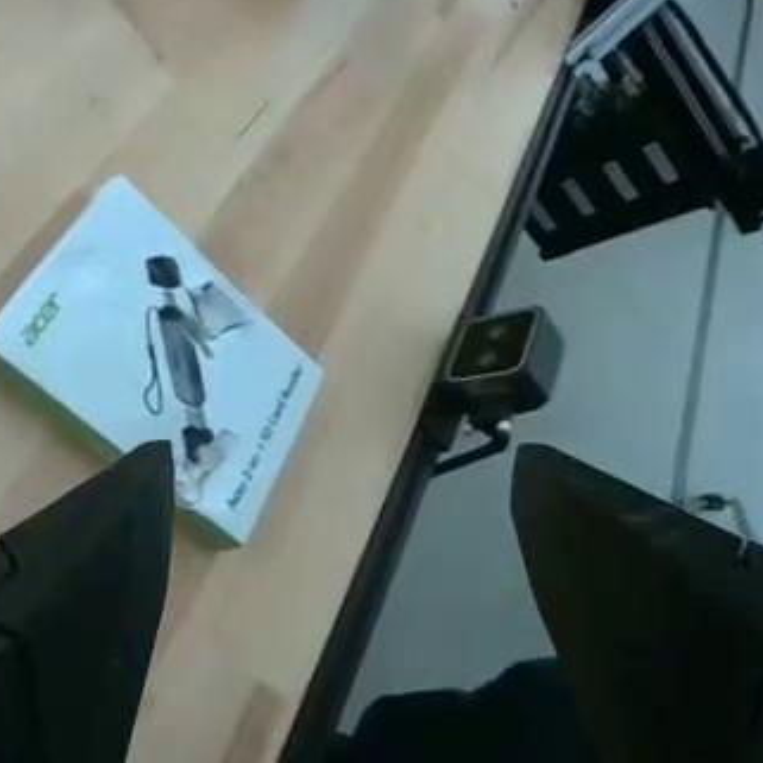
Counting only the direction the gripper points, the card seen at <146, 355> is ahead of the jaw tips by 0.182 metres.
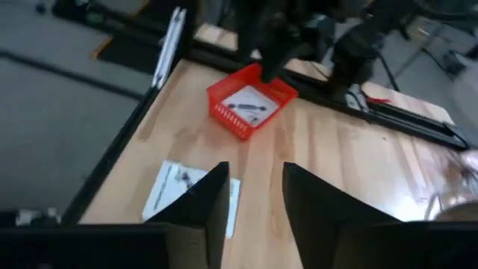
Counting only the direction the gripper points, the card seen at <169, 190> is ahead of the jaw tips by 0.181 metres.
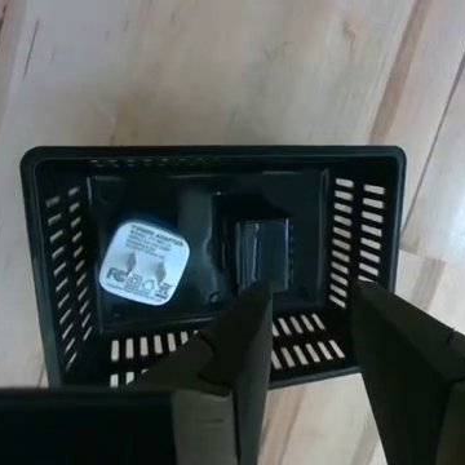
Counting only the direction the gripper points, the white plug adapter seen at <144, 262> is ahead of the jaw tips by 0.068 metres.
